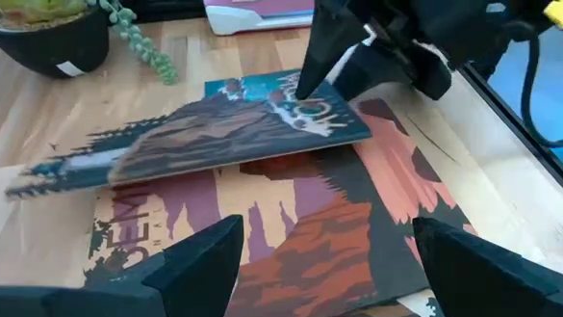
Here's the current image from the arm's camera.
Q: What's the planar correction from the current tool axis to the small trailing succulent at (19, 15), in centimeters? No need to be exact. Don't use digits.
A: left by twenty-six centimetres; up by ten centimetres
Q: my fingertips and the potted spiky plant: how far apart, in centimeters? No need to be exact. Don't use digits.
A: thirty-three centimetres
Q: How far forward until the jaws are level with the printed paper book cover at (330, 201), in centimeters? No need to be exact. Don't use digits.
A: twelve centimetres
